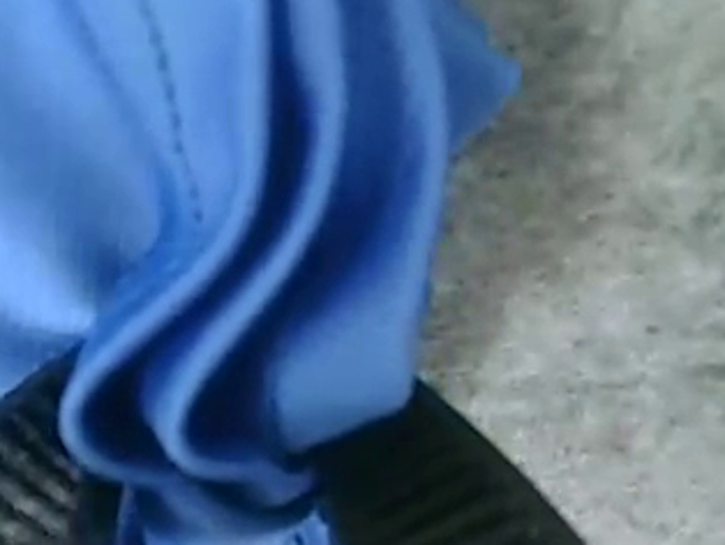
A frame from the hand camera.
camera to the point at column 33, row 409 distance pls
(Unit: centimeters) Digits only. 11.0
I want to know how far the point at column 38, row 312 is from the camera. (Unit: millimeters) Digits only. 129
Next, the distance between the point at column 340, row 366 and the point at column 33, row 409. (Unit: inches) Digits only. 1.3
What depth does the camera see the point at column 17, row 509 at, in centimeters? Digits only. 9.8
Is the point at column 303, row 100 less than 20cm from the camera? yep
